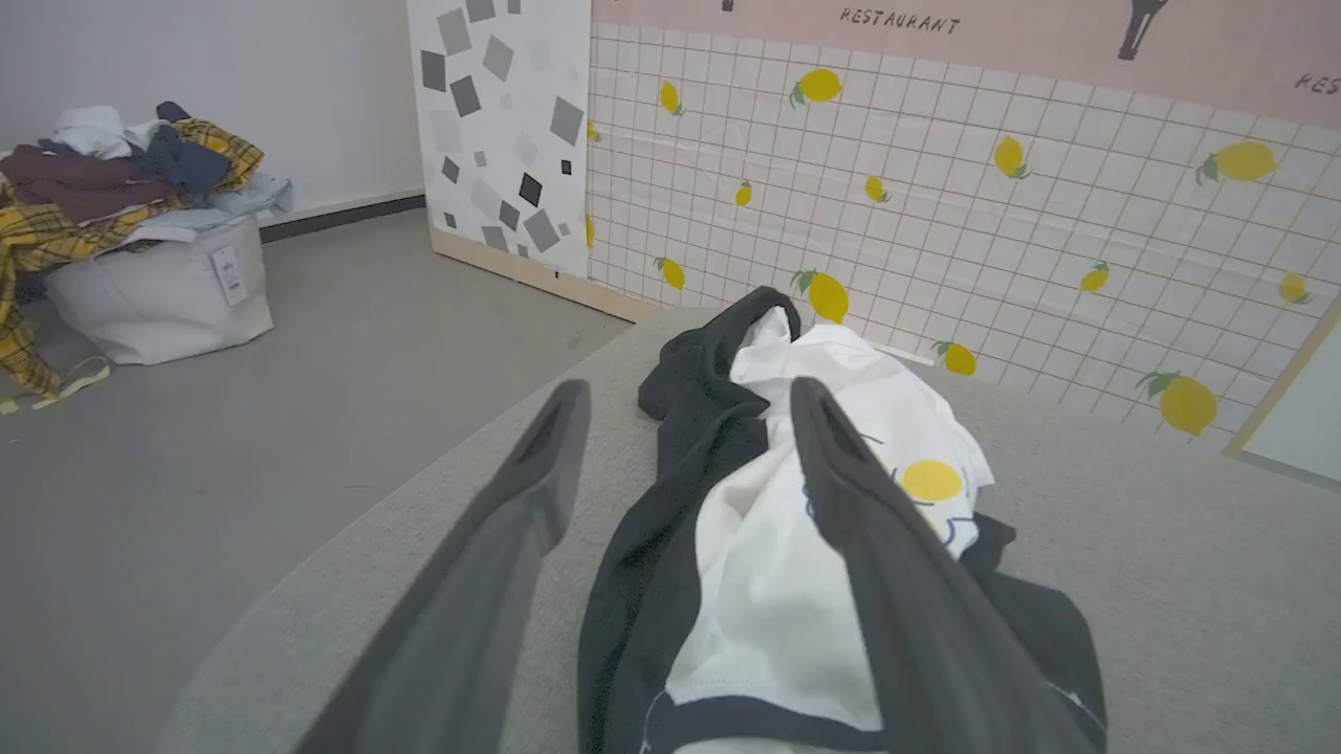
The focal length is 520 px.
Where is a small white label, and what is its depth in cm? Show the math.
Pixel: (225, 258)
Edges: (220, 248), (238, 301)
Size in the image = √((238 − 220)² + (301 − 248)²) = 56 px
Physical size ≈ 11.2 cm
Depth = focal length × physical size / size in the image = 520 × 11.2 / 56 = 104.0 cm
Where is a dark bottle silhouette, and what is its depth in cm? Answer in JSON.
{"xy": [1128, 43], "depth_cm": 66.1}
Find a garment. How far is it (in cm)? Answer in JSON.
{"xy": [90, 186], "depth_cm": 81.5}
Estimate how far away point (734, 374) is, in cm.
34.4
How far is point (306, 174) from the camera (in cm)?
153.0
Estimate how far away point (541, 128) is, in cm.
116.7
